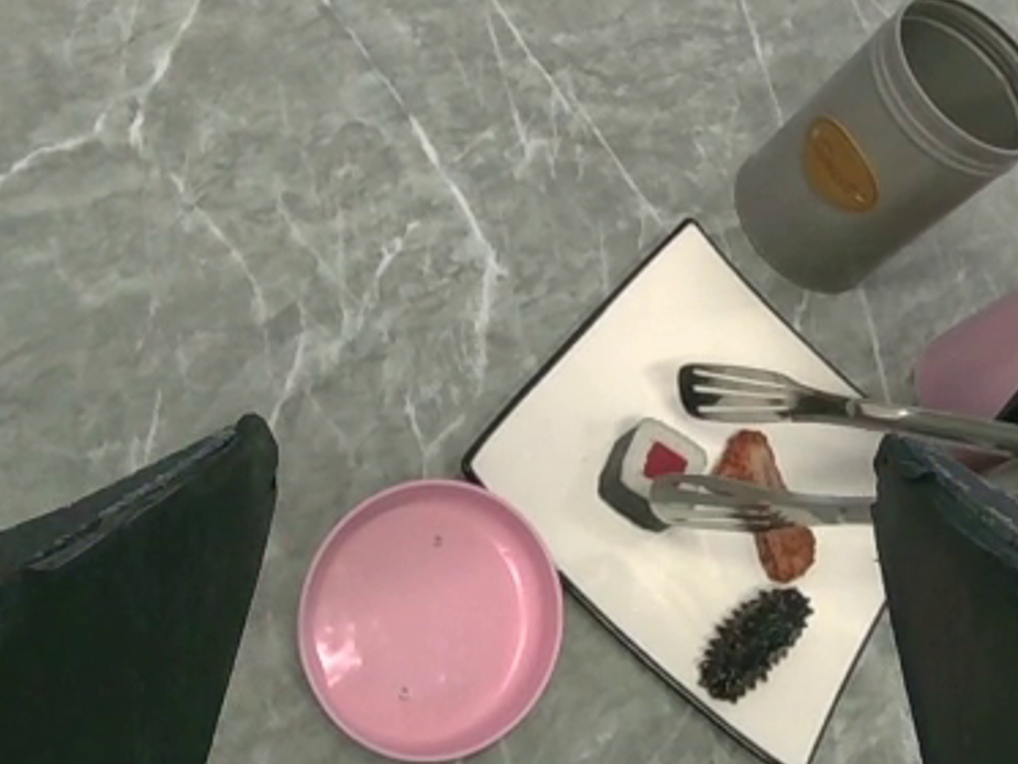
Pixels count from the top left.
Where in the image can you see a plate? x=590, y=418
